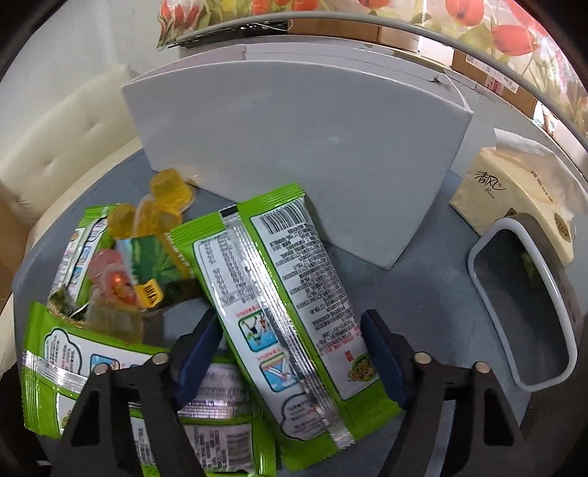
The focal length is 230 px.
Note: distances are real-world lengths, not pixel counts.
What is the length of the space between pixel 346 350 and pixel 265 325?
41 millimetres

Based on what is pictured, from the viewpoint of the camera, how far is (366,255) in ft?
0.51

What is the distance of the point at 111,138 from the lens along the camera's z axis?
0.76 metres

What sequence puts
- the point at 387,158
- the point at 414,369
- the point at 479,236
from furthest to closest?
the point at 479,236 > the point at 387,158 > the point at 414,369

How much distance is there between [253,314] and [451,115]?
122 millimetres

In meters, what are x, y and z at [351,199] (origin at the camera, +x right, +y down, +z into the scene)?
(0.036, -0.031, 0.128)

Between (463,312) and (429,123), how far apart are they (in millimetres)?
138

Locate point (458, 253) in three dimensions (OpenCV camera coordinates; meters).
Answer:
(0.148, 0.000, 0.159)

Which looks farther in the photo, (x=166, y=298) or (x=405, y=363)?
(x=166, y=298)

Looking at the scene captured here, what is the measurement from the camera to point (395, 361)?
73 mm

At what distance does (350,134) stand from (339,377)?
0.380ft

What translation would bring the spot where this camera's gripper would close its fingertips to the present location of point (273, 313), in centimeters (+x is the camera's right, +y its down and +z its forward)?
(-0.9, -0.9, -2.9)

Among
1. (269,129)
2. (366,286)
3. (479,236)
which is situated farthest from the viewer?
(479,236)

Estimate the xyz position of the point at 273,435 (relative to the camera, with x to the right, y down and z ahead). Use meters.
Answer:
(-0.008, 0.090, 0.085)

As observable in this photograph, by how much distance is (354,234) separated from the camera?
14.8 cm

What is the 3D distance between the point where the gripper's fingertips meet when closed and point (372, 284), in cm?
6.1

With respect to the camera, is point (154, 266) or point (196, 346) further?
point (154, 266)

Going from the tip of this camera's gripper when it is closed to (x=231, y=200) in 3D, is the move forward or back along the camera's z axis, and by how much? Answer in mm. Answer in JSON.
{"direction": "forward", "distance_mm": 66}

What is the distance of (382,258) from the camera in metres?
0.15

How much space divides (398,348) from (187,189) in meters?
0.20

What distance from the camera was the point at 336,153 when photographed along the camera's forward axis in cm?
10.8

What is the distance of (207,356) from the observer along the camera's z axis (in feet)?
0.29

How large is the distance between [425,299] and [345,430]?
105mm

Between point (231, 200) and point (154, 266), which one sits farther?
point (231, 200)

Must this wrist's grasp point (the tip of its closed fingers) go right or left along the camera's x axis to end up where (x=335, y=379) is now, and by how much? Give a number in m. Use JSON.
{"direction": "right", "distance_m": 0.020}

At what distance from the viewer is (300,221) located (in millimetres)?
120

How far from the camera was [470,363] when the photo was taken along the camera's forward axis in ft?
0.36
